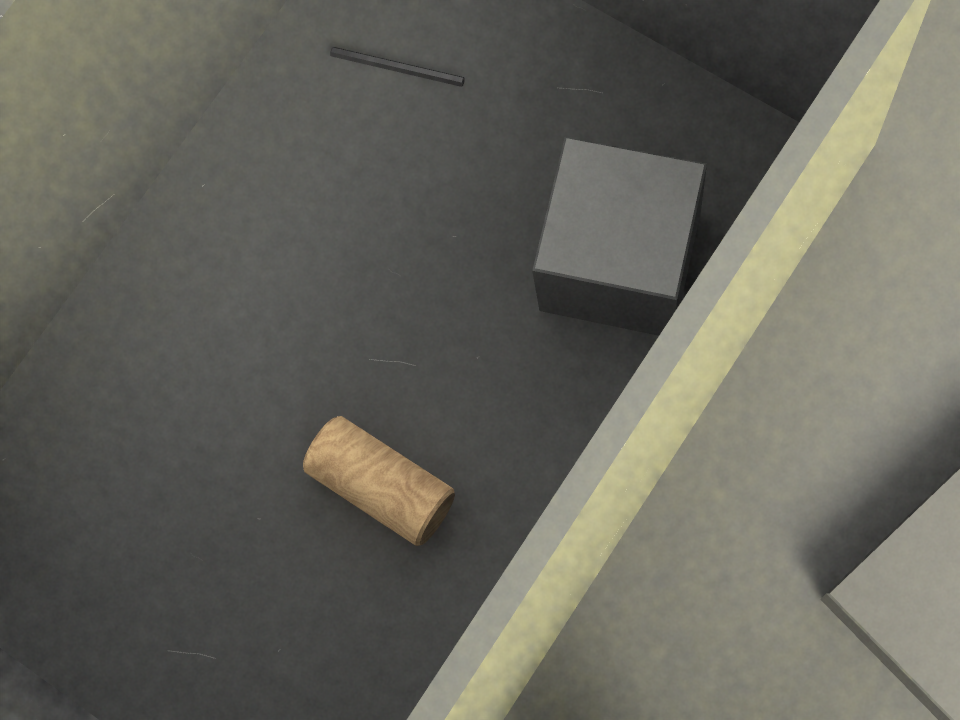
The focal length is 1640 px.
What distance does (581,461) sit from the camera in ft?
1.61

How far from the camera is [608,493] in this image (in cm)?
52.5

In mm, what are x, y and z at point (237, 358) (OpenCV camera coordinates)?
(-101, -1, 683)

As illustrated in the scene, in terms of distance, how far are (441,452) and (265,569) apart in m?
0.09

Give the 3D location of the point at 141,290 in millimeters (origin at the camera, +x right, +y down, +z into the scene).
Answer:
(-143, -29, 694)

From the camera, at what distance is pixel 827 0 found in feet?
1.92

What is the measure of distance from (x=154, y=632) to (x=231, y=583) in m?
0.04

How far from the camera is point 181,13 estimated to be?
2.127ft

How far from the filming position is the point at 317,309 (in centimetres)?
68.6

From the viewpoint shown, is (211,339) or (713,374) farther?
(211,339)

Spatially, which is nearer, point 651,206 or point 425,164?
point 651,206

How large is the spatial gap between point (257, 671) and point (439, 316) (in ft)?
0.53

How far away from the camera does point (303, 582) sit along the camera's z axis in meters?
0.66

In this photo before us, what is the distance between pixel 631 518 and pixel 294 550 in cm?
13.6

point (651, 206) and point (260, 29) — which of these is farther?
point (260, 29)

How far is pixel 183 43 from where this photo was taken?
66.3 centimetres

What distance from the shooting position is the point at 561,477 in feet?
2.16

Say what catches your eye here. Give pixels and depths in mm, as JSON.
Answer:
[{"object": "cylinder", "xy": [378, 480], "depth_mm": 637}]
